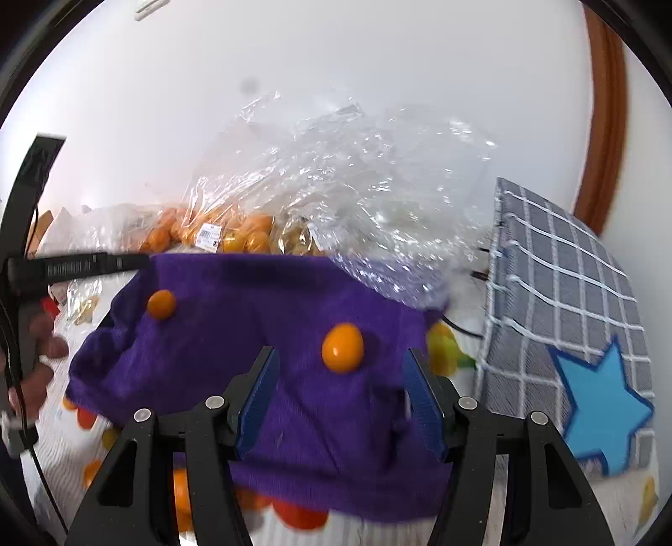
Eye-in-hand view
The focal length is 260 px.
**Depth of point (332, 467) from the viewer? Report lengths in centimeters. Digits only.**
13.8

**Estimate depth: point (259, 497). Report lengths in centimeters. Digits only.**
12.5

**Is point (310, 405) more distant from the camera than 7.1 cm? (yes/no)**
yes

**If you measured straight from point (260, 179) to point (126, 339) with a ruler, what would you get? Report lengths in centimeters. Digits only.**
27.3

